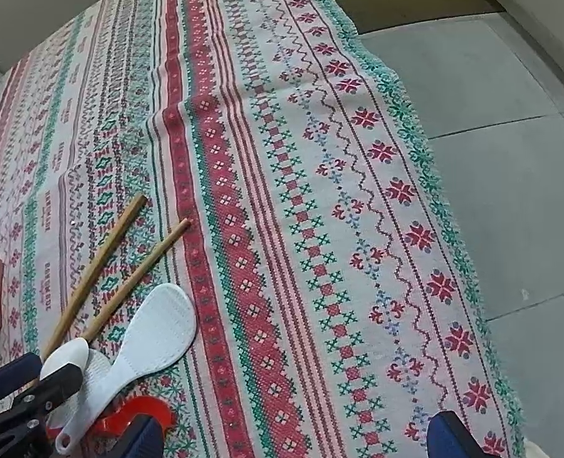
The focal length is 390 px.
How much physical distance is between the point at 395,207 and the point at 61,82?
439 mm

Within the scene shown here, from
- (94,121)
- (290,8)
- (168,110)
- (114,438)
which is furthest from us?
(94,121)

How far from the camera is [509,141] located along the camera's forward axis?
546mm

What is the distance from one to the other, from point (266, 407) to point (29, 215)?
11.16 inches

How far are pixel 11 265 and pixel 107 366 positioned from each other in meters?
0.167

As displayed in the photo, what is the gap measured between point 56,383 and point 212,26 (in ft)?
1.093

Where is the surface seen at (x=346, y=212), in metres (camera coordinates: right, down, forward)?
(0.036, -0.010, 0.213)

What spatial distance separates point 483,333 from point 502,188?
0.427 meters

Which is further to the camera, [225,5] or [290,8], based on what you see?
[225,5]

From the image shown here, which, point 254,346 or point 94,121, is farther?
point 94,121

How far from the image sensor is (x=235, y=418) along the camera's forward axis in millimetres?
186

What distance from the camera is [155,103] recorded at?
31.3cm

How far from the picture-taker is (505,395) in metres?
0.159

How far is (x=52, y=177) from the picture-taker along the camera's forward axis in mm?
324

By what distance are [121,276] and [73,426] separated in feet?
0.345

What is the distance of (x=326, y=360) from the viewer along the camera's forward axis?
0.185m

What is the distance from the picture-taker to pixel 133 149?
11.33 inches

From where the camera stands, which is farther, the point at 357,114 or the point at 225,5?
the point at 225,5

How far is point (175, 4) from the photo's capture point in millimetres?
393

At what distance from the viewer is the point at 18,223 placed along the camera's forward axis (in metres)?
0.310

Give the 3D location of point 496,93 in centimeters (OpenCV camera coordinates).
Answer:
(37.4, -26.5, 59.2)

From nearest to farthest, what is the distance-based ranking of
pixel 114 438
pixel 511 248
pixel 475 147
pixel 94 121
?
pixel 114 438 < pixel 94 121 < pixel 511 248 < pixel 475 147

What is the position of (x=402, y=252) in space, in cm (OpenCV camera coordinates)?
(6.3, 1.1, 19.5)
